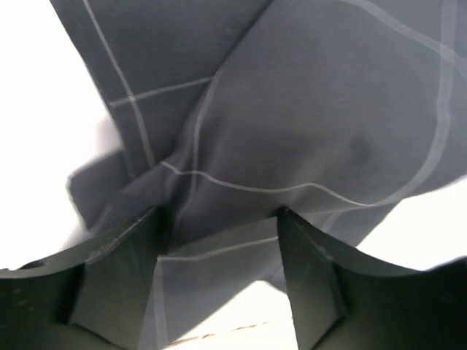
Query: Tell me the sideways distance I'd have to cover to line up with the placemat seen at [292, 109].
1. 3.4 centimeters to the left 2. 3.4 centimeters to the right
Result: 2. 3.4 centimeters to the right
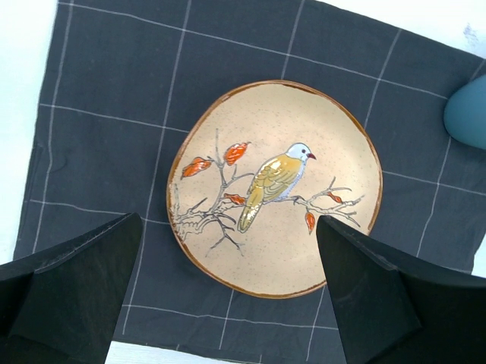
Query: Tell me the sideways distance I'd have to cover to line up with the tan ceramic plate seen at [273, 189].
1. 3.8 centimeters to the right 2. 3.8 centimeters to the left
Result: 1. 3.8 centimeters to the right
